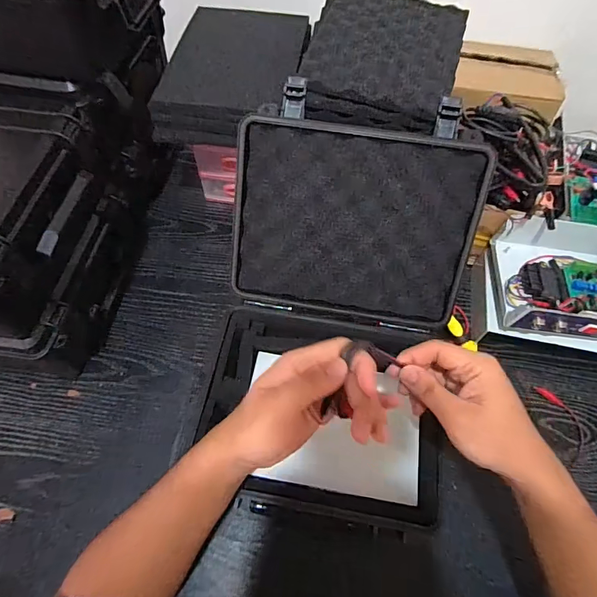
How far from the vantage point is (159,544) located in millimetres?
340

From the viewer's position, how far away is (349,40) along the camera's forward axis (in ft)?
1.87

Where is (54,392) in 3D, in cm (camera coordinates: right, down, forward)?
(-33.6, 13.0, 56.0)

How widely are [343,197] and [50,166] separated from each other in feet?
1.09

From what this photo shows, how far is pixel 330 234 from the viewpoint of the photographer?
0.49m

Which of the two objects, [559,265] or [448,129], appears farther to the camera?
[559,265]

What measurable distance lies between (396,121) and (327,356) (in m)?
0.35

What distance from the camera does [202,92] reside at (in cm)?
56.5

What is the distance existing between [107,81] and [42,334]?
0.34m

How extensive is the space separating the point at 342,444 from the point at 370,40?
1.789ft

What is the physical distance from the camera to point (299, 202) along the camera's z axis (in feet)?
1.58

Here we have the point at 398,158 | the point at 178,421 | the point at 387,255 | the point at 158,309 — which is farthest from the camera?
the point at 158,309

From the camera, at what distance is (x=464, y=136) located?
0.43 meters

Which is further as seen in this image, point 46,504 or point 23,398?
point 23,398

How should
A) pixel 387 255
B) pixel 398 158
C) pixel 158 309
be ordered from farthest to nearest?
pixel 158 309 → pixel 387 255 → pixel 398 158

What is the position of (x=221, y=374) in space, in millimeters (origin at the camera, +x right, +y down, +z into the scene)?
(-91, 91, 484)

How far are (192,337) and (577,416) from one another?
1.803ft

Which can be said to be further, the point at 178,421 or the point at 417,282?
the point at 178,421

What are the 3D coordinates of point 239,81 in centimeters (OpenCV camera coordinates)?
(-8.4, -30.7, 57.4)

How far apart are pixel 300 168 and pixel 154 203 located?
0.35 metres

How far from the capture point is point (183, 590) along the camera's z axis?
0.46m

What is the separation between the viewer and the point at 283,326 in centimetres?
51.9

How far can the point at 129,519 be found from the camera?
1.181 feet
